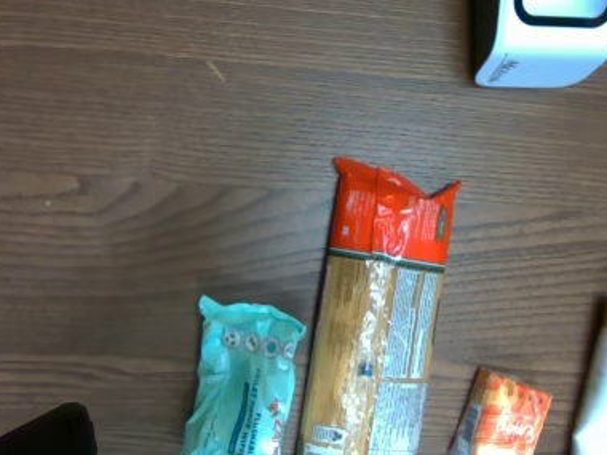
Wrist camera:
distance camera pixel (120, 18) Around 38.5 centimetres.
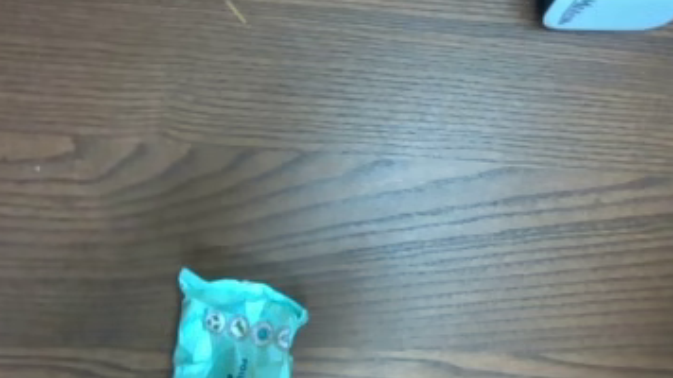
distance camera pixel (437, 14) Around 39.2 centimetres.
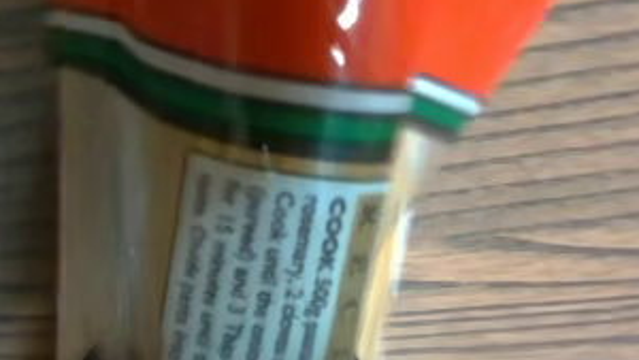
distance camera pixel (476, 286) Around 19.9 centimetres.
